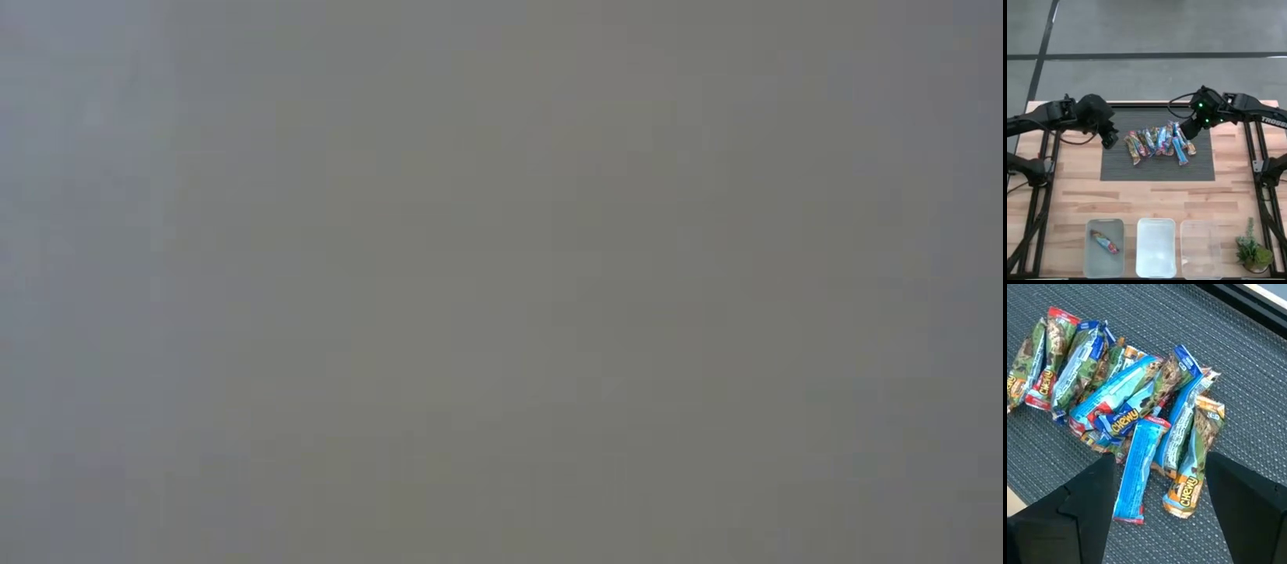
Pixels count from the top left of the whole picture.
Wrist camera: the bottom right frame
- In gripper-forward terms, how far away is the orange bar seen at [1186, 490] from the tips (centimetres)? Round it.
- 14cm
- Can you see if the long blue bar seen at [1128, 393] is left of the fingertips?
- yes
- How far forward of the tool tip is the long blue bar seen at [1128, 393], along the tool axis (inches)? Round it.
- 7in
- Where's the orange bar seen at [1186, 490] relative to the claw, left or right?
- right
